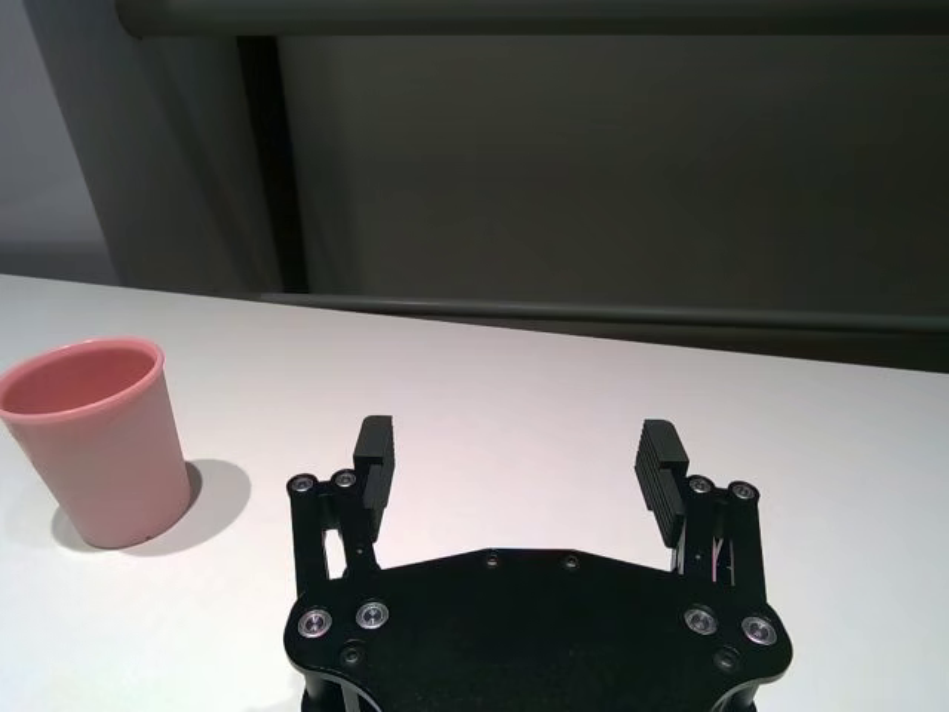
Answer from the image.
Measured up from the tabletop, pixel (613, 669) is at 125 mm.
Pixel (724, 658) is 125 mm above the tabletop.
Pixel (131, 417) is 71 mm above the tabletop.
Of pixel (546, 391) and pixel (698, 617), pixel (546, 391) is lower.
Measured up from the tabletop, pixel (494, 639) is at 125 mm.
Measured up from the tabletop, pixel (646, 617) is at 125 mm.
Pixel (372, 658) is 126 mm above the tabletop.
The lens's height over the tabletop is 220 mm.
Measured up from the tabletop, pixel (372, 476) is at 116 mm.
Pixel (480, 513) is 0 mm above the tabletop.
